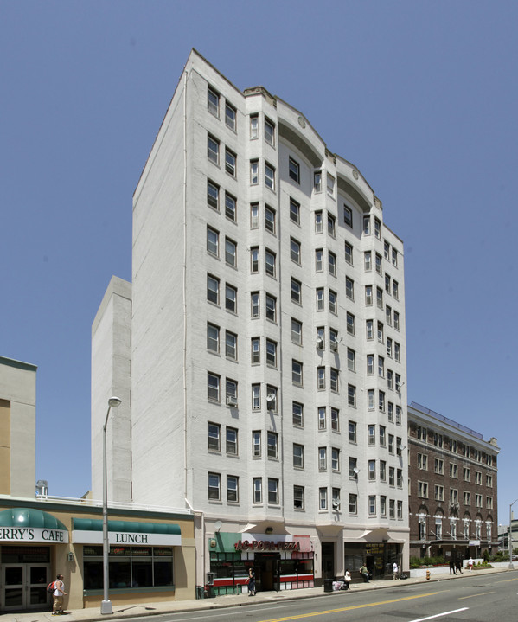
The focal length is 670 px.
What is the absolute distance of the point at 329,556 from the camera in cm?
4956

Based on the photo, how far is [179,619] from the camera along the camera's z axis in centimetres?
2567

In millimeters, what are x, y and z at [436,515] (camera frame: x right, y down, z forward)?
(20853, 24006, 78938)

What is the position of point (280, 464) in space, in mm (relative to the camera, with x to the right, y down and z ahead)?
(1469, 10399, 45594)

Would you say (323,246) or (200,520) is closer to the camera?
(200,520)

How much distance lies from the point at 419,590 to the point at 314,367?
17509 mm

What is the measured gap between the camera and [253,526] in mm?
42281

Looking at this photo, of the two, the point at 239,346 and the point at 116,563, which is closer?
the point at 116,563

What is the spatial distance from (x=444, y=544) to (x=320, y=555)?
36.1 meters

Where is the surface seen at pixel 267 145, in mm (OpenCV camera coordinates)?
(651, -12437, 50531)

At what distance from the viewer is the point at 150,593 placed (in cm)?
3512

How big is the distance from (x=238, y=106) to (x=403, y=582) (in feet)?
128

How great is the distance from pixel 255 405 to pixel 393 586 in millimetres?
16769

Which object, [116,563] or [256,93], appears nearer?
[116,563]

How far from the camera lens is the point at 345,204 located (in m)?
61.0

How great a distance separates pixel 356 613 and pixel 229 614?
16.9 ft

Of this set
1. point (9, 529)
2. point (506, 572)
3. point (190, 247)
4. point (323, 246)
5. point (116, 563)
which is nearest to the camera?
point (9, 529)

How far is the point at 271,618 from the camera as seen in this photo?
2475 centimetres

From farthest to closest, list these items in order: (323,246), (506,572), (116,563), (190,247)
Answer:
(506,572)
(323,246)
(190,247)
(116,563)

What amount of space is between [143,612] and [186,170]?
27.9m

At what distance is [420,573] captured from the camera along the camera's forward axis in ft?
204

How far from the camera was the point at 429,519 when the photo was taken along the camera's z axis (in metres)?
76.9

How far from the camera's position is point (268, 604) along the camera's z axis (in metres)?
34.8
